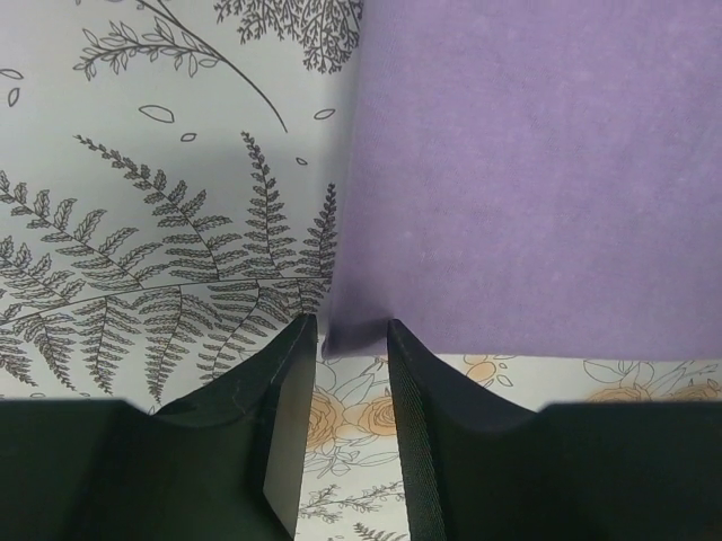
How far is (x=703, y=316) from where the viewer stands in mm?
174

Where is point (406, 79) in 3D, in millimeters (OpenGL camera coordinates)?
(14, 51, -116)

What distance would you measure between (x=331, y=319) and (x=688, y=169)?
12.5 centimetres

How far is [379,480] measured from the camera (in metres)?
0.217

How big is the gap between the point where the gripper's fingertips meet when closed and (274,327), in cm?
2.7

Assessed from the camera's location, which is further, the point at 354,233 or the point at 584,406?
the point at 354,233

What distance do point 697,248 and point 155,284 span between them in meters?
0.187

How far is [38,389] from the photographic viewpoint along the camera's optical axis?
0.161 metres

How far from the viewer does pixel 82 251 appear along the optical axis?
0.133 meters

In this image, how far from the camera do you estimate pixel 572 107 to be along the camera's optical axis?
0.405 ft

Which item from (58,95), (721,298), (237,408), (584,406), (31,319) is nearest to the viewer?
(584,406)

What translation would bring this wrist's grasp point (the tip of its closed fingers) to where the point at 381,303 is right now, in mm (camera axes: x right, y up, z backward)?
(12, 8, -3)

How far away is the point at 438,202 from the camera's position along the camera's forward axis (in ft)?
0.436

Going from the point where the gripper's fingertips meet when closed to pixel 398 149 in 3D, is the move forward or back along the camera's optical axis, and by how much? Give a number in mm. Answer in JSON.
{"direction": "back", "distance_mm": 25}

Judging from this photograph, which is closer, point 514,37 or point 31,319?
point 514,37

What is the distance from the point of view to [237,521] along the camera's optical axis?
2.44 inches

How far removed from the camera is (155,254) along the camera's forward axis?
0.448 feet

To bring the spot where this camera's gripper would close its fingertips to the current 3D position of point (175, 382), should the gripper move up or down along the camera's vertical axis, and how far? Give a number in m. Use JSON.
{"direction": "down", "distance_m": 0.023}

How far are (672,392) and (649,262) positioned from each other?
90 millimetres

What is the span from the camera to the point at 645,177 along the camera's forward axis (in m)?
0.138

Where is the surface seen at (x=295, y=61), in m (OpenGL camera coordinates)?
(-0.015, 0.054, -0.112)

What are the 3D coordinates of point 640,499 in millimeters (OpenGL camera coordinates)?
(19, -15, -29)

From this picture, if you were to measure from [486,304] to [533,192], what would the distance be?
1.64 inches

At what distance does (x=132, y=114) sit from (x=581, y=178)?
0.428ft

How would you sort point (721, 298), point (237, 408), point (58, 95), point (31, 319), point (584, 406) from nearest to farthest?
point (584, 406), point (237, 408), point (58, 95), point (31, 319), point (721, 298)

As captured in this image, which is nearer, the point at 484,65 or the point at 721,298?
the point at 484,65

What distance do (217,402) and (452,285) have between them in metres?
0.095
